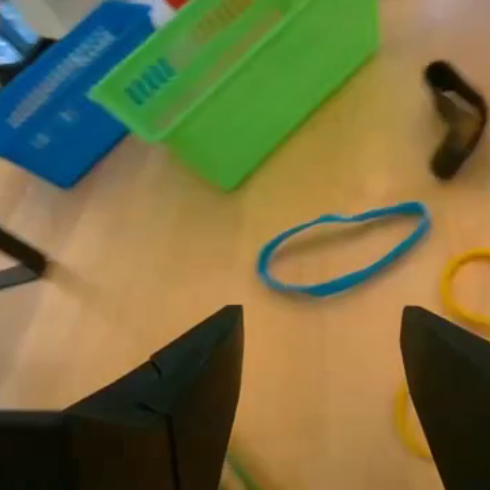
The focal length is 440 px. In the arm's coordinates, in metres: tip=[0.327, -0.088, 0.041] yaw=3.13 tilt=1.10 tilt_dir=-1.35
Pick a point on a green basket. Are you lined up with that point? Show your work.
Green basket: pixel (214, 90)
Going straight down, the gripper lands at: (374, 395)
Error right in the image ~ -0.038 m
Error up in the image ~ 0.123 m
Image right, in the arm's axes = (cos(yaw), sin(yaw)) = (cos(3.13), sin(3.13)) = (-1.000, 0.012)
Image up, in the arm's axes = (-sin(yaw), cos(yaw)) = (-0.012, -1.000)
Move = error right * image right + error up * image up = -0.038 * (-1.000, 0.012) + 0.123 * (-0.012, -1.000) = (0.037, -0.123) m
Target = tip + move = (0.327, -0.088) + (0.037, -0.123) = (0.364, -0.211) m
Length of the move = sqrt(0.037**2 + (-0.123)**2) = 0.128 m
Lined up (within 0.02 m)? 0.128 >= 0.02, so no
